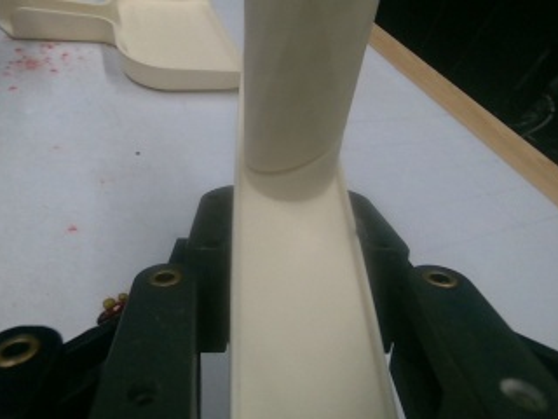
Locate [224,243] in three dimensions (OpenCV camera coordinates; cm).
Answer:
(-1.2, 0.7, 8.3)

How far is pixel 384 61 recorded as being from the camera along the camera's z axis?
0.396 m

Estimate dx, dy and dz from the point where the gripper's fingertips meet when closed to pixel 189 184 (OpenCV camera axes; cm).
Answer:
(-5.0, -2.0, 9.5)

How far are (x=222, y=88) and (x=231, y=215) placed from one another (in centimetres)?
20.5

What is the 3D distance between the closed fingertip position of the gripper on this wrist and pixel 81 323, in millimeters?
91

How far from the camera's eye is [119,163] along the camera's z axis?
20.5 centimetres

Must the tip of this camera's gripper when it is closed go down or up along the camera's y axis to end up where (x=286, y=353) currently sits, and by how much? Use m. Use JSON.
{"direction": "down", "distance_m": 0.020}

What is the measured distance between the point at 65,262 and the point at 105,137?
90mm

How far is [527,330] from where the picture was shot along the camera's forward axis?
7.83 inches

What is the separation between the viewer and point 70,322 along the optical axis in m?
0.141

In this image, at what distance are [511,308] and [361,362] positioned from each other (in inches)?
6.89

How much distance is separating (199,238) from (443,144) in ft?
0.903

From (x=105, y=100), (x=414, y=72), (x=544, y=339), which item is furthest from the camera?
(x=414, y=72)

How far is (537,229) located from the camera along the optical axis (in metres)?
0.261

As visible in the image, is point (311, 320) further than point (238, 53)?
No

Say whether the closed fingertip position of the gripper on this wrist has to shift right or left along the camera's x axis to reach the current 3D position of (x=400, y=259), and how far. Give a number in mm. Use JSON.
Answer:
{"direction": "right", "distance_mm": 25}

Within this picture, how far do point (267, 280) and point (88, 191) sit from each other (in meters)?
0.145

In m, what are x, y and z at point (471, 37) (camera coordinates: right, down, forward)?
(0.569, -0.509, 1.162)

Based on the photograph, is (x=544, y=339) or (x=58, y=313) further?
(x=544, y=339)

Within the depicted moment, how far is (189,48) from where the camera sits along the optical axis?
0.313 m

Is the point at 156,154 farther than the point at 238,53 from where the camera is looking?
No

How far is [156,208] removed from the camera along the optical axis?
7.49 inches

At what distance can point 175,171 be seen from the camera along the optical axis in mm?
211

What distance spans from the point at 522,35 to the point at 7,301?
5.016 ft

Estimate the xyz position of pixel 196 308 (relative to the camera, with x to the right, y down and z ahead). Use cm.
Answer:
(-1.4, 1.7, 6.4)

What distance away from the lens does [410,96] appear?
0.353 metres

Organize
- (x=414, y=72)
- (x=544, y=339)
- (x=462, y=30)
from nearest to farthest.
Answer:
(x=544, y=339)
(x=414, y=72)
(x=462, y=30)
